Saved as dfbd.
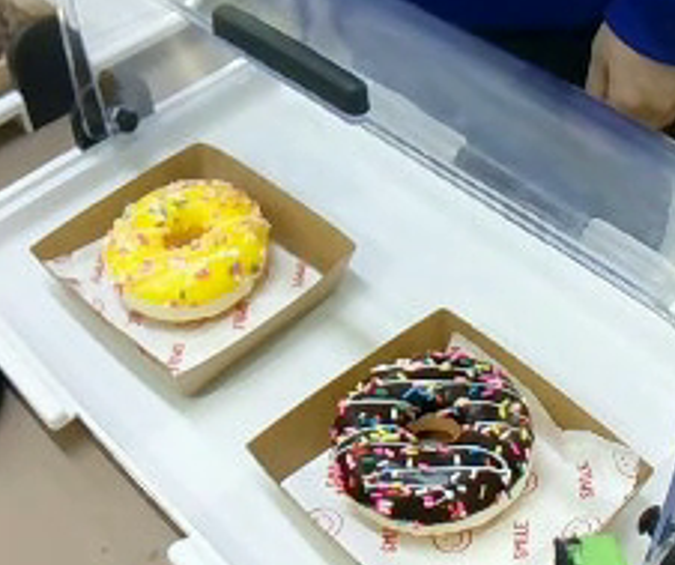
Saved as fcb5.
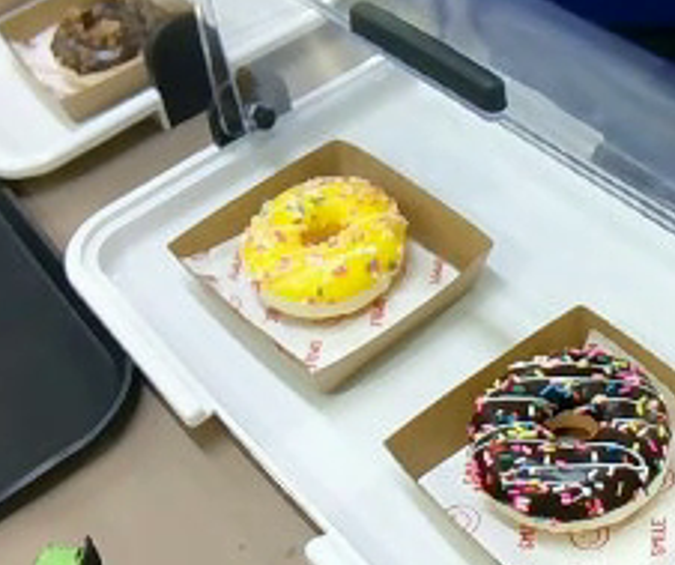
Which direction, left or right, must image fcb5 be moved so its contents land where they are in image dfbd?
left
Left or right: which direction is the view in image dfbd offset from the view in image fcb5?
right
